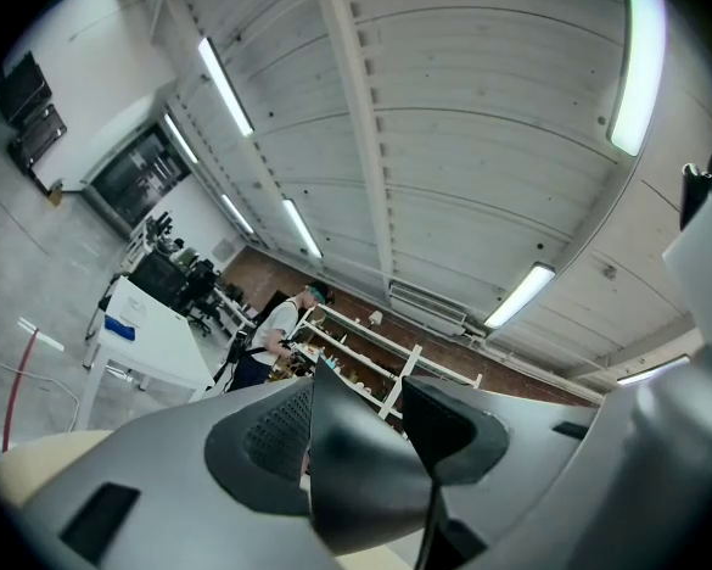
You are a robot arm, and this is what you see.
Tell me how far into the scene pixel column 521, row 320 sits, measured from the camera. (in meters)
Looks like 2.02 m.
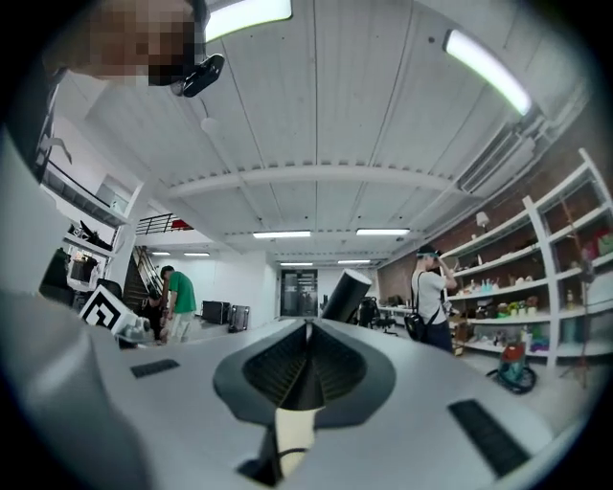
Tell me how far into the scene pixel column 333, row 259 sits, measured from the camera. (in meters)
Looks like 4.77 m.
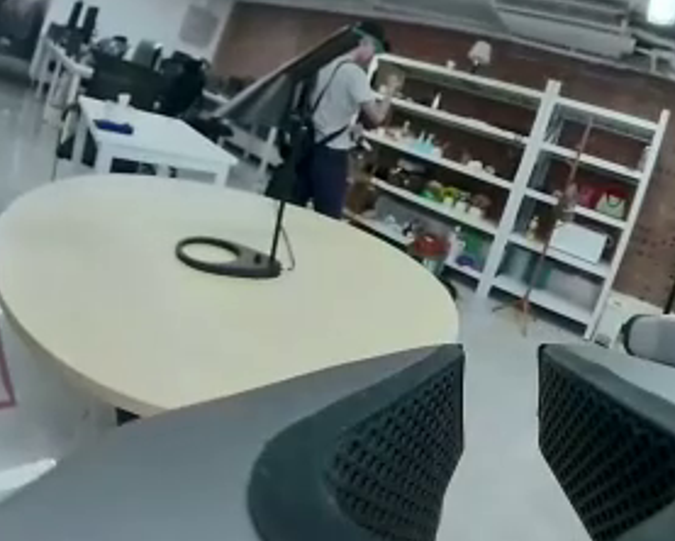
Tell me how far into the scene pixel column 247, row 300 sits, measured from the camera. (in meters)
Looks like 0.68 m.
